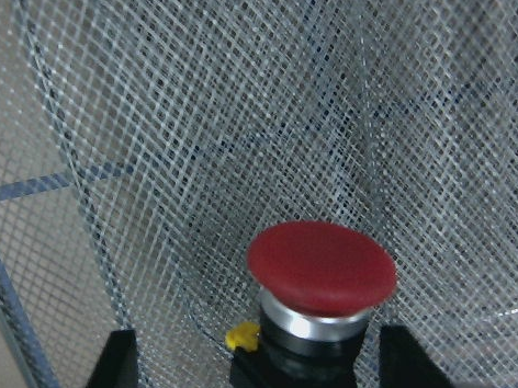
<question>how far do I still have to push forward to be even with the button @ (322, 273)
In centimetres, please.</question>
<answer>3.2 centimeters</answer>
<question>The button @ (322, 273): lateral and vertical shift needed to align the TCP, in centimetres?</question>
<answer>right 2.7 centimeters / up 1.4 centimeters</answer>
